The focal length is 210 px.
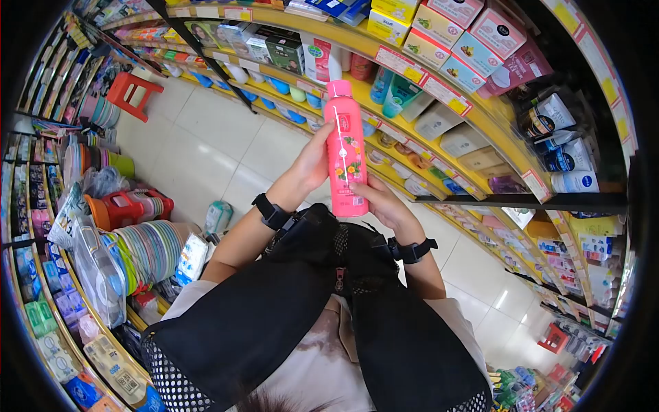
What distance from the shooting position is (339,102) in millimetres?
307

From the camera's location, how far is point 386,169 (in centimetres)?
110.6

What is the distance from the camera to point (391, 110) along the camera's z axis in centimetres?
48.2

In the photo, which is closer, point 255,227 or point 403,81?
point 255,227

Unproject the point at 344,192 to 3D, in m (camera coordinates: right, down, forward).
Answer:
(0.034, -0.016, 0.316)

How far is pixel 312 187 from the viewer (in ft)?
1.059

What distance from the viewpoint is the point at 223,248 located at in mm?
304

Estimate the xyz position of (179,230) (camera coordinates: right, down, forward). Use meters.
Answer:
(-1.006, 0.187, 1.239)

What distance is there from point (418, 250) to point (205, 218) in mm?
1309

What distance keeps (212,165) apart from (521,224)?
5.634 ft

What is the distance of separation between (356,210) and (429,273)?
170mm

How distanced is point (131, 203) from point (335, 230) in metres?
1.317

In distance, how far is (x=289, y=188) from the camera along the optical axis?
0.306 meters

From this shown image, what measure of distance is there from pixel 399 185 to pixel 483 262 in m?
0.917

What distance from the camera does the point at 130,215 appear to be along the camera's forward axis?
0.906m

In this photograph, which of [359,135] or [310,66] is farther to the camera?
[310,66]

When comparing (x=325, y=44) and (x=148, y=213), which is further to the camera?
(x=148, y=213)

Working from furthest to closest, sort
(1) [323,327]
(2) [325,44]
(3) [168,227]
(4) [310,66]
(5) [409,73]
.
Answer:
(3) [168,227]
(4) [310,66]
(2) [325,44]
(5) [409,73]
(1) [323,327]

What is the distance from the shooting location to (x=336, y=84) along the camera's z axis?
30.5 centimetres

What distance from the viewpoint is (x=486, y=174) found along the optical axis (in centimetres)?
46.1

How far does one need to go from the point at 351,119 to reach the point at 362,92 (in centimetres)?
28.4

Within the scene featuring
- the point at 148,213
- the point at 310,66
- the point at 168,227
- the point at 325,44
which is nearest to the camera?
the point at 325,44

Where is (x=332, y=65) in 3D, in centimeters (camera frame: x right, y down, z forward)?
(2.6, -35.8, 46.5)
